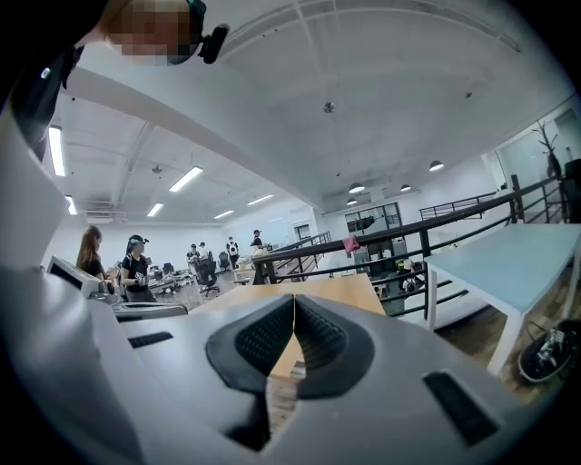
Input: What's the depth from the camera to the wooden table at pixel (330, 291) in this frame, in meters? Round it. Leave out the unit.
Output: 0.8
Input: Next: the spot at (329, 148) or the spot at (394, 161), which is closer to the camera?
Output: spot at (329, 148)
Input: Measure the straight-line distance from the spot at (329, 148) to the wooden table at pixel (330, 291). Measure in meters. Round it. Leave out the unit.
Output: 3.7
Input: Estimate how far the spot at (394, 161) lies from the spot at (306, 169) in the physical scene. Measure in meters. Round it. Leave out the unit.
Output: 3.4
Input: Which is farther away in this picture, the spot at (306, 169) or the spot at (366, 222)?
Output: spot at (366, 222)
